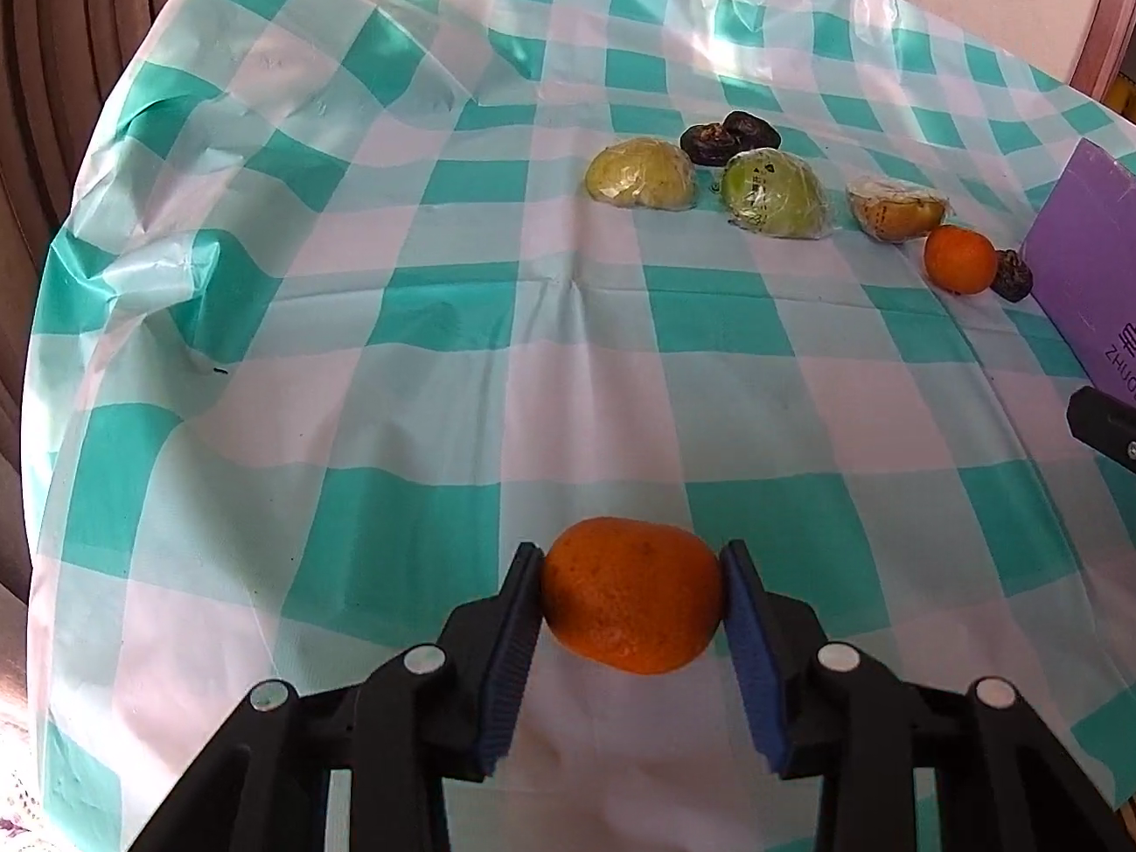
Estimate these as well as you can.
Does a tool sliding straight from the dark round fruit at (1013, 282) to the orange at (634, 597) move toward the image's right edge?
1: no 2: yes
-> 1: no
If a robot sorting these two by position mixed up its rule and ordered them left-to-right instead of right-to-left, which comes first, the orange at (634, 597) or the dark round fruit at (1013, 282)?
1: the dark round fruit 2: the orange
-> 2: the orange
